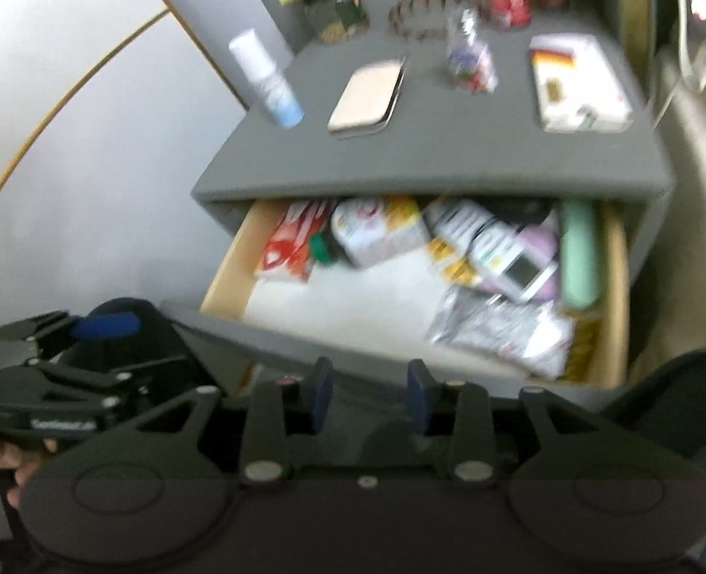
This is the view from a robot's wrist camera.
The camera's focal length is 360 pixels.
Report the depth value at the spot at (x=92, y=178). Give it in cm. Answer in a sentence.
The spot at (x=92, y=178) lies at roughly 39.1 cm from the camera.

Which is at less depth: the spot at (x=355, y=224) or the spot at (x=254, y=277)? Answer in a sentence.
When the spot at (x=355, y=224) and the spot at (x=254, y=277) are compared by distance to the camera, the closer is the spot at (x=355, y=224).

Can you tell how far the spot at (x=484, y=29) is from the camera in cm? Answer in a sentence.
In this image, the depth of the spot at (x=484, y=29) is roughly 35.0 cm.

